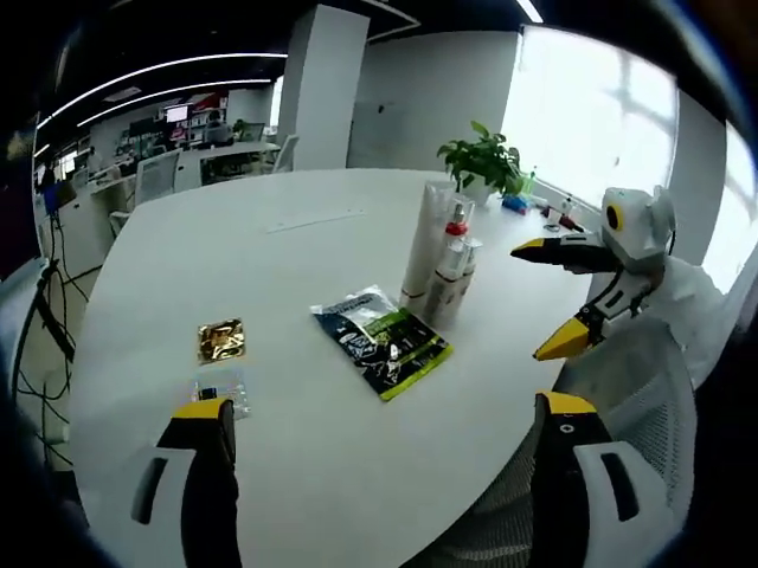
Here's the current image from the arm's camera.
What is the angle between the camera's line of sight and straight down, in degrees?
55
